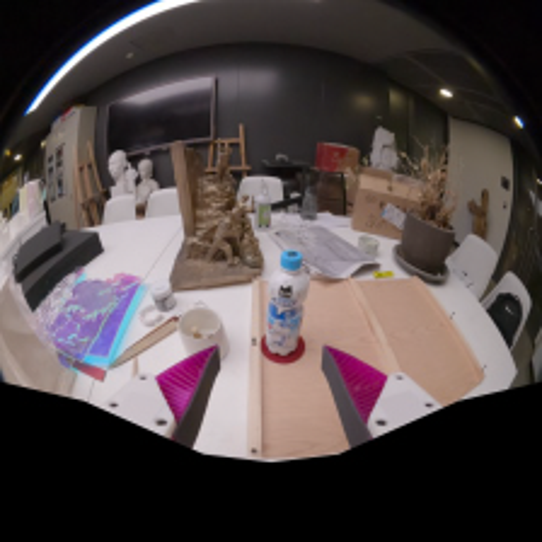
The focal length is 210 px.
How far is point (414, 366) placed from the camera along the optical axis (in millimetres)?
342

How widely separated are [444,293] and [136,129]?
120.81 inches

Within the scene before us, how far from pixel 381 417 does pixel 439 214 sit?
785mm

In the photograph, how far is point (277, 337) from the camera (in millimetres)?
358

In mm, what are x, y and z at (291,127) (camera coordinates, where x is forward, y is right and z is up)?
(2045, 224, 1663)

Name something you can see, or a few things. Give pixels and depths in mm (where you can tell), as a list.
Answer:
- small red coaster [284,356]: 385 mm
- wooden model [218,223]: 620 mm
- small white cup [202,315]: 394 mm
- plant pot [429,243]: 568 mm
- colourful book [93,315]
- pale table [218,398]: 308 mm

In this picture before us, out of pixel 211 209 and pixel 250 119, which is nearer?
pixel 211 209

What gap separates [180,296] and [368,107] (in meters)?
3.00

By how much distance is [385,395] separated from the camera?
0.252 ft

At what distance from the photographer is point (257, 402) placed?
287 mm

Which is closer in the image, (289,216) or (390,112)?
(289,216)

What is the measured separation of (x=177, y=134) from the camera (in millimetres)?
1846

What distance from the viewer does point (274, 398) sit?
0.31 m

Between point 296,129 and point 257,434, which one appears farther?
point 296,129

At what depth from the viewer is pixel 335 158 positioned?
74.36 inches

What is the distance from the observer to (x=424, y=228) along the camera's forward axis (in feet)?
1.84

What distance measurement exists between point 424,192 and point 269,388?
2.515 ft

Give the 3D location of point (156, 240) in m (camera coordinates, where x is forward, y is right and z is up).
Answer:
(0.815, -0.505, 0.126)
